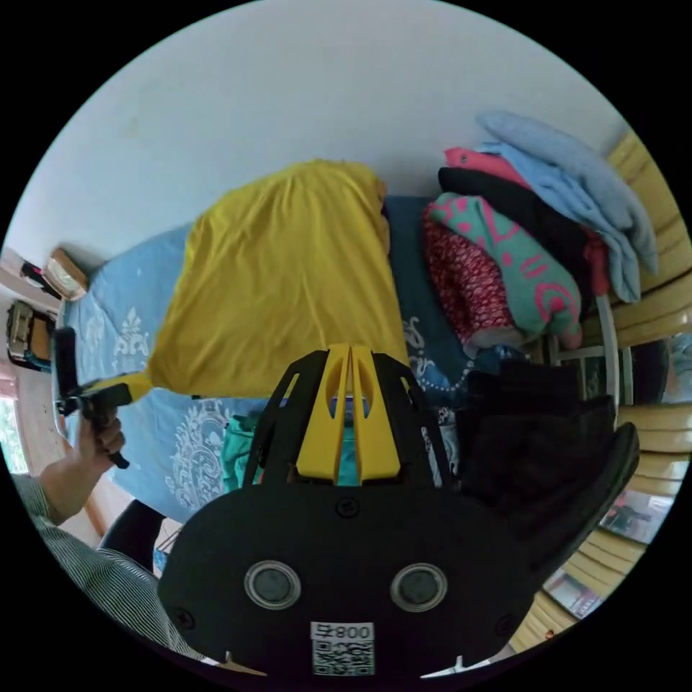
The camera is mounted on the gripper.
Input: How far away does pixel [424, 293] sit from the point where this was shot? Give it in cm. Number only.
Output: 49.8
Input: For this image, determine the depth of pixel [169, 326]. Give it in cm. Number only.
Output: 24.9
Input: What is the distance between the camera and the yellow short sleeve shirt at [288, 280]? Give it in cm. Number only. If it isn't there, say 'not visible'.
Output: 28.6
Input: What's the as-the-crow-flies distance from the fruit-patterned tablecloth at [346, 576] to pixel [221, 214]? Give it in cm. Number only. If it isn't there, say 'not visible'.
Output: not visible
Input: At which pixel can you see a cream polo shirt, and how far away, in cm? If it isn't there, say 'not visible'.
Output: not visible
